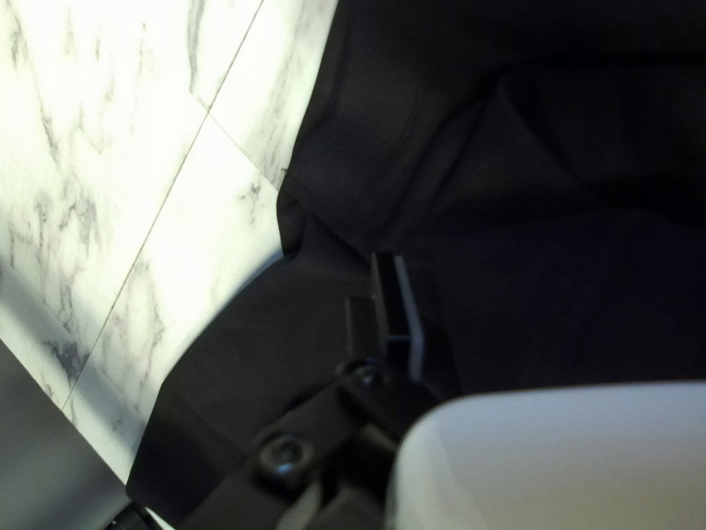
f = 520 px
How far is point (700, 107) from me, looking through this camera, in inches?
5.2 inches
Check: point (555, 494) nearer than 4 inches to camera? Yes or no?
yes
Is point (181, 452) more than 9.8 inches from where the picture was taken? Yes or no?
yes
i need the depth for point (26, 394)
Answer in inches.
22.7 inches
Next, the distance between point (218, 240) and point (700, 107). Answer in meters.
0.228 meters
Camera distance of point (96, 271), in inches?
15.3 inches
